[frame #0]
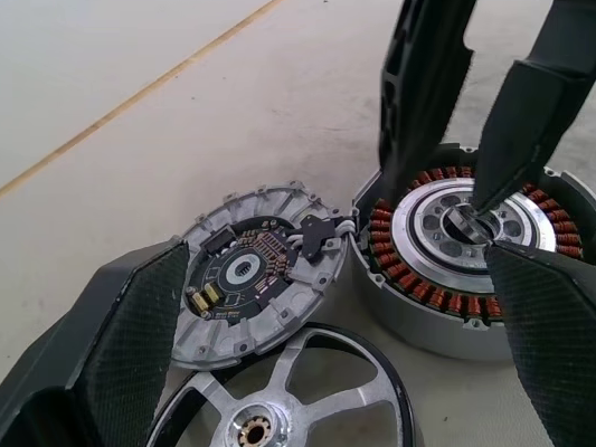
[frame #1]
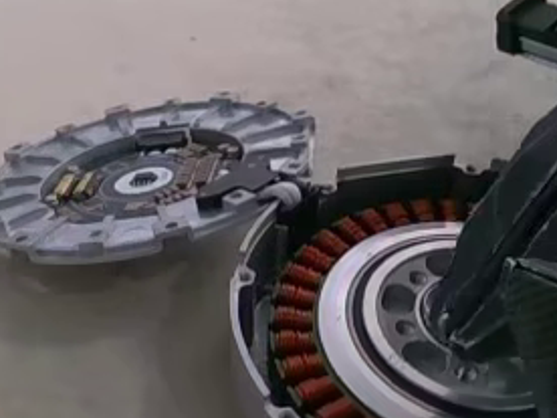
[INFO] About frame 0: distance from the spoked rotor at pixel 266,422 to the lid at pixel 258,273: 5 centimetres
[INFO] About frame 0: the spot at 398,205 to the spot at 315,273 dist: 5 centimetres
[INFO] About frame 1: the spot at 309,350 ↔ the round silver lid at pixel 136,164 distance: 9 centimetres
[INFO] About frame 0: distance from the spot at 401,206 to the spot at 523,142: 6 centimetres
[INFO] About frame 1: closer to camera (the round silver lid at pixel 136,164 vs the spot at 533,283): the spot at 533,283
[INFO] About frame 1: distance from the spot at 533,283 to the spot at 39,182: 14 centimetres
